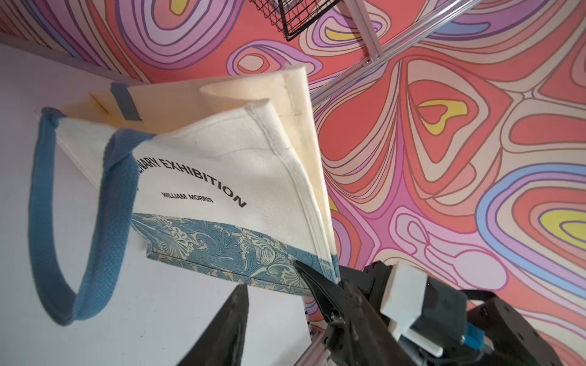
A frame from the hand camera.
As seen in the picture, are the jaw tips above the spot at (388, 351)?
yes

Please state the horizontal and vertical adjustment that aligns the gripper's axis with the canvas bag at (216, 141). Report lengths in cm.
4.9 cm to the left and 5.0 cm up

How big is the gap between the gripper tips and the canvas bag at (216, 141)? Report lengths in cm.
9.5 cm

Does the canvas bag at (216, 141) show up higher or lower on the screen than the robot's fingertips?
higher

